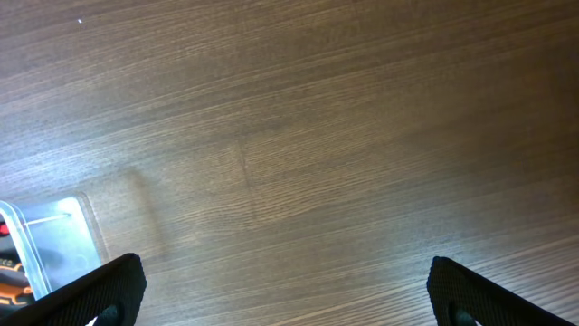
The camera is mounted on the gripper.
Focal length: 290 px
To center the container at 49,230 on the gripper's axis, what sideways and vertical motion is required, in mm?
left by 279, down by 142
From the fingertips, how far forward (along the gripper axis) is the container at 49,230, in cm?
20.1
